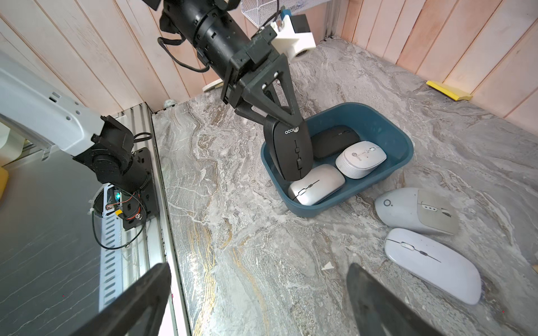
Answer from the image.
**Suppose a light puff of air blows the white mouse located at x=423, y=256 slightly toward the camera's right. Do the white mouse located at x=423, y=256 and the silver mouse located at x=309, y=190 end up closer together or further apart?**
Further apart

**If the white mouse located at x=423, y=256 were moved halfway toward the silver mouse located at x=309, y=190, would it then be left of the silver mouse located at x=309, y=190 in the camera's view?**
No

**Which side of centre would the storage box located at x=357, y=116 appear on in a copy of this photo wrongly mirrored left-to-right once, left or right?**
Left

